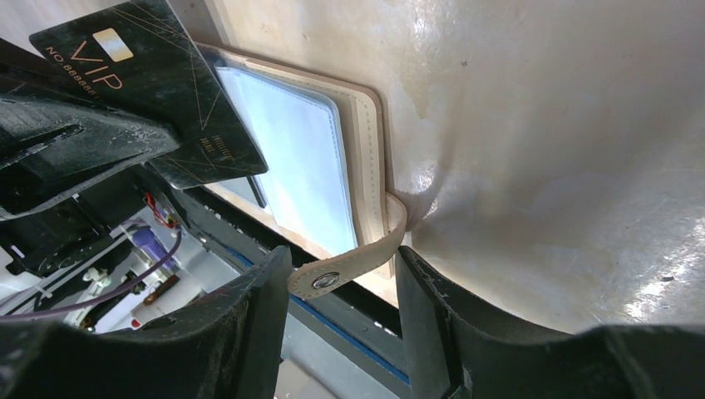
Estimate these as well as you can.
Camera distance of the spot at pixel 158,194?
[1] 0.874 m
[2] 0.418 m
[2]

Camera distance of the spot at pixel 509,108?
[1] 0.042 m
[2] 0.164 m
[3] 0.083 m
[3]

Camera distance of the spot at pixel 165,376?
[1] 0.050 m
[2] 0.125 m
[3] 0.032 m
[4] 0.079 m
[1]

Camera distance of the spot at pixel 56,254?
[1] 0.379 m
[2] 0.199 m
[1]

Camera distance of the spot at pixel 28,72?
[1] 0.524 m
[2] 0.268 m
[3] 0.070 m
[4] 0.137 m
[4]

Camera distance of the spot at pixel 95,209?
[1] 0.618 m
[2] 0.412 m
[2]

